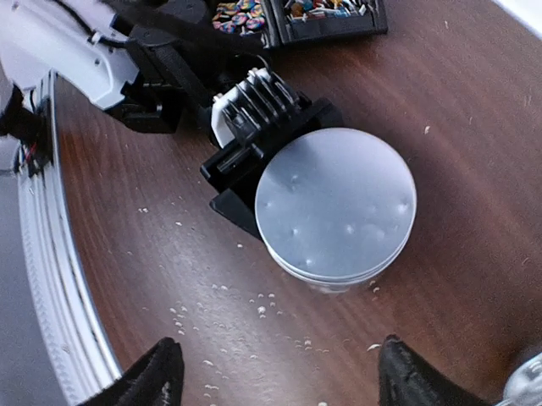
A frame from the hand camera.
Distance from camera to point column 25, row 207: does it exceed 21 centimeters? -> yep
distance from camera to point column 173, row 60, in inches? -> ~7.0 inches
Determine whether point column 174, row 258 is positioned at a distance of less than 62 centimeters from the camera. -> yep
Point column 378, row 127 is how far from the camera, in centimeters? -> ~26.1 centimeters
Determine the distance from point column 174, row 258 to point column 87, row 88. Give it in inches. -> ~7.4 inches
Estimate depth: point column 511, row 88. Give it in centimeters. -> ~23.4 centimeters
